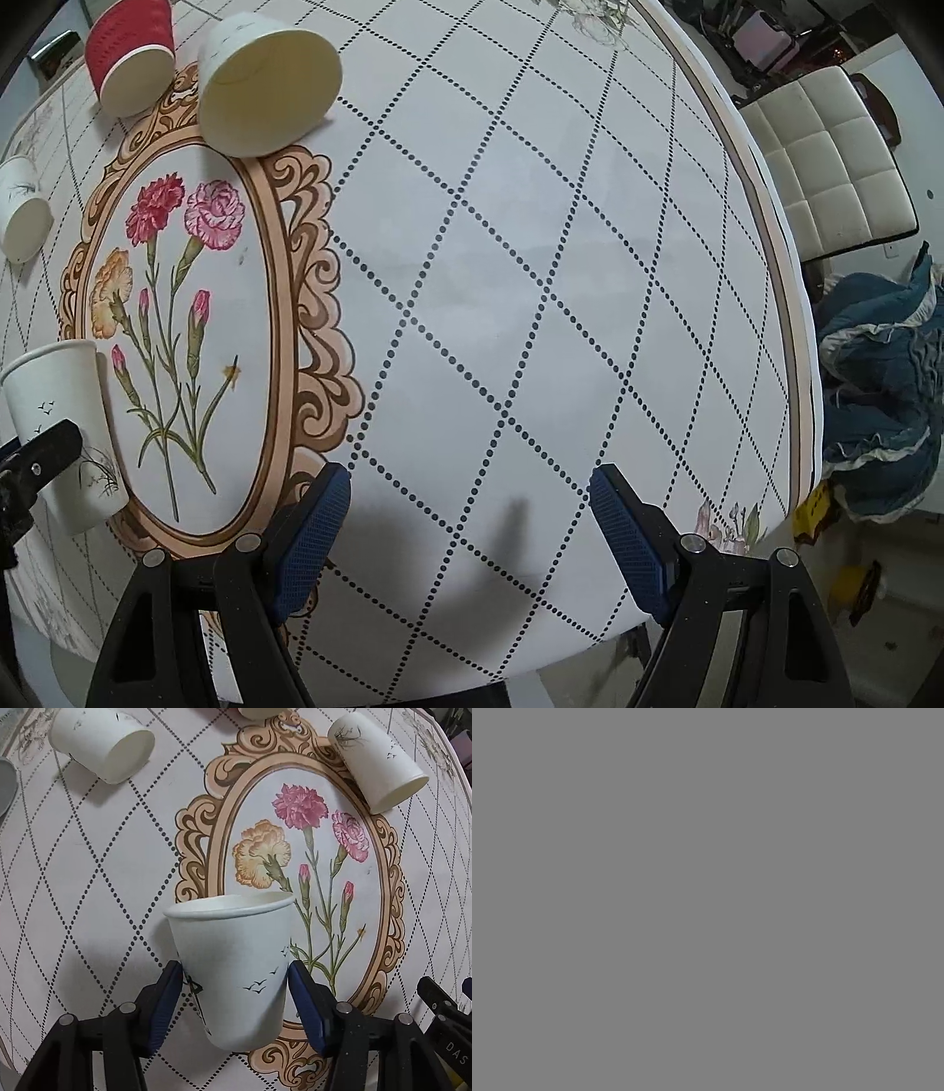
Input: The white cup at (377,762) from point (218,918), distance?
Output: Just about 6.9 in.
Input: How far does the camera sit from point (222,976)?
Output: Its depth is about 3.8 in.
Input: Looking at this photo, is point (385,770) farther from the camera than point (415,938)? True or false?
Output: False
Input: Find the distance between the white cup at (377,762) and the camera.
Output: Somewhere near 5.0 in.
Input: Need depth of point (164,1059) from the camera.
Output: Its depth is about 5.9 in.
